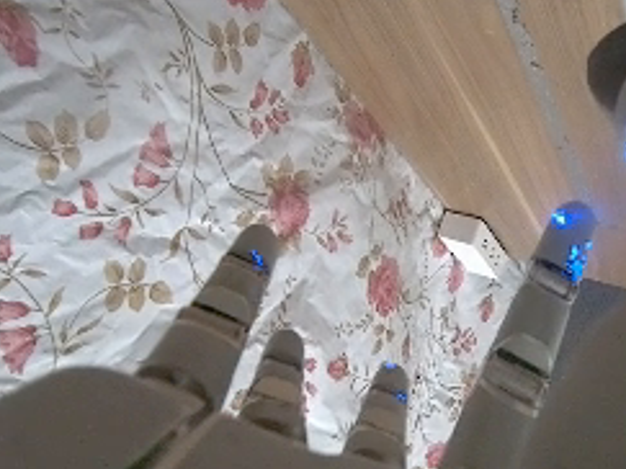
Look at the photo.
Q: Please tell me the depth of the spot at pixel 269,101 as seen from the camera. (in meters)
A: ~0.630m
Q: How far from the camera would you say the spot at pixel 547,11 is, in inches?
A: ~17.6in
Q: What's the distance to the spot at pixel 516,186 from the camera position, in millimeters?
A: ~722mm
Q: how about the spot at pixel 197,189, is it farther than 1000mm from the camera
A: No
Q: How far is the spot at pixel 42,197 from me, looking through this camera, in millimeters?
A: ~500mm
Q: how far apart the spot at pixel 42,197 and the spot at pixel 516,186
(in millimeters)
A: ~515mm
